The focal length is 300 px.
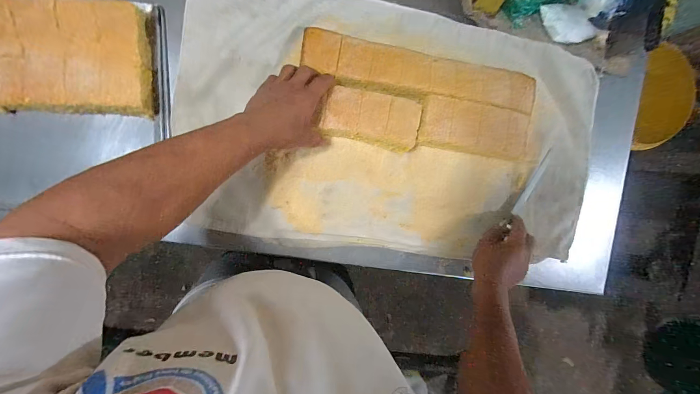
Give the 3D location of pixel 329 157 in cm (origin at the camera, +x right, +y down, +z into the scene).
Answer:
(-3.7, -7.0, 53.1)

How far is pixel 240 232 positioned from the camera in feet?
1.667

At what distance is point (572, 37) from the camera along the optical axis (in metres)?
0.567

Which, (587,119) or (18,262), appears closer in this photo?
(18,262)

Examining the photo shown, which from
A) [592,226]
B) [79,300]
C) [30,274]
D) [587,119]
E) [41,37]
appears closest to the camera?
[30,274]

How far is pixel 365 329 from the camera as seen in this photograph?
357 millimetres

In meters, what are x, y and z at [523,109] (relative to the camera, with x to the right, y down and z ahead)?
(0.318, -0.161, 0.543)

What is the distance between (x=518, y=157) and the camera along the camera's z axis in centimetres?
56.2

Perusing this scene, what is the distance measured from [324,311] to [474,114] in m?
0.407

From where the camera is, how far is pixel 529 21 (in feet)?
1.866

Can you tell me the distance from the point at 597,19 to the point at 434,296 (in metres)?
0.582

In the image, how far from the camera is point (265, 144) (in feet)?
1.246

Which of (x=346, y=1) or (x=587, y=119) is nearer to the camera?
(x=346, y=1)

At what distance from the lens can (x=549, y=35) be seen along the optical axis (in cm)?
57.4

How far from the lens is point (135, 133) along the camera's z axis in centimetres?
50.5

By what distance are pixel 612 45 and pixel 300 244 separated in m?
0.703

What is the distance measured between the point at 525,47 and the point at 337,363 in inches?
24.30

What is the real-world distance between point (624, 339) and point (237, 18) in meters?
0.740

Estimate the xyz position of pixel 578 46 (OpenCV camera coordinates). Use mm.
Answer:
(447, -295, 579)

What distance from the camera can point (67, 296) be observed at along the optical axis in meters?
0.202

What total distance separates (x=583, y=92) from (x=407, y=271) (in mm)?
491

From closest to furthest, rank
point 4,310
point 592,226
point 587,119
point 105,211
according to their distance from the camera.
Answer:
point 4,310 → point 105,211 → point 587,119 → point 592,226

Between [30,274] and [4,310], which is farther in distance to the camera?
[30,274]
